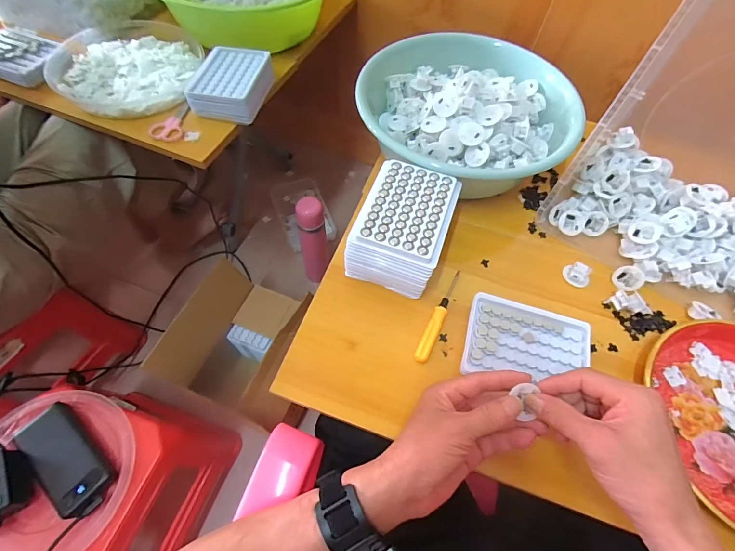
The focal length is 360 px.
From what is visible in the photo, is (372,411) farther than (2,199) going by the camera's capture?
No

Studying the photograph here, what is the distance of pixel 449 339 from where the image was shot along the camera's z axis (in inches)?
16.63

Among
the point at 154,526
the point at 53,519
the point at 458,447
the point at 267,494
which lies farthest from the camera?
the point at 154,526

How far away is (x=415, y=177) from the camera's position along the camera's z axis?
418mm

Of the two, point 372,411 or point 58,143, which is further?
point 58,143

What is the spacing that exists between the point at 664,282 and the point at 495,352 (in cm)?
25.6

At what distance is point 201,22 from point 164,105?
0.152 m

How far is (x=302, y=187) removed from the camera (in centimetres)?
106.9

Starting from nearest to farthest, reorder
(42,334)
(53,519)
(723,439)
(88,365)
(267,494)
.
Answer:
1. (267,494)
2. (723,439)
3. (53,519)
4. (42,334)
5. (88,365)

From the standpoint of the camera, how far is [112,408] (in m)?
0.554

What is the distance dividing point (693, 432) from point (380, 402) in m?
0.326

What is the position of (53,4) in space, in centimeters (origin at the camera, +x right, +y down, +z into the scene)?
(-46.8, -40.4, 54.2)

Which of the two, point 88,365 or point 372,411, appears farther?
point 88,365

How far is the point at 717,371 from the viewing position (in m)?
0.402

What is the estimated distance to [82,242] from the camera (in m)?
0.685

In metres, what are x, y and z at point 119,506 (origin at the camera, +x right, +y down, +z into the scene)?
(-0.332, 0.310, 0.487)

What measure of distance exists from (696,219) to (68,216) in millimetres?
937

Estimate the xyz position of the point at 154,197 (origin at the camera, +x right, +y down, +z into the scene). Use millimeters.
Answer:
(-429, -157, 732)

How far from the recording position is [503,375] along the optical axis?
0.330 meters

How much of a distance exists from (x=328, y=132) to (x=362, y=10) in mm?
323

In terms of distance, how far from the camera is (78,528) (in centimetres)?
46.5

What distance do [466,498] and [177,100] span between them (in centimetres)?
69.2

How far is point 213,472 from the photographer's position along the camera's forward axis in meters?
0.682
